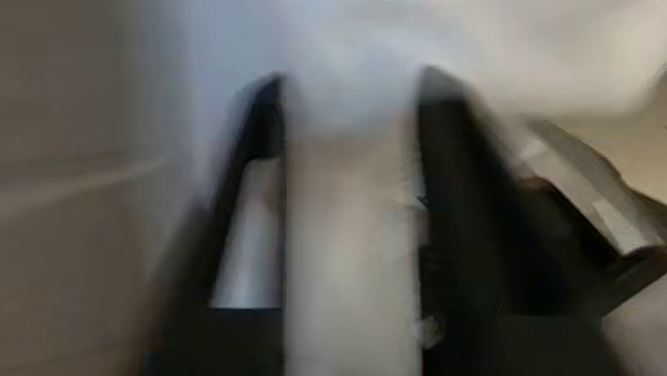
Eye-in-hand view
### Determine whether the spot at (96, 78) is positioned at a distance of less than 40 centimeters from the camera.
No

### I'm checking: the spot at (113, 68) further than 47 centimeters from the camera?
Yes

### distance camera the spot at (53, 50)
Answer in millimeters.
772 millimeters

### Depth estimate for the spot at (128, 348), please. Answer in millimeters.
722 millimeters

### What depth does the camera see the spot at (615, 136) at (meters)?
1.052 meters

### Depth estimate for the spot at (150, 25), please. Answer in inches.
32.2 inches

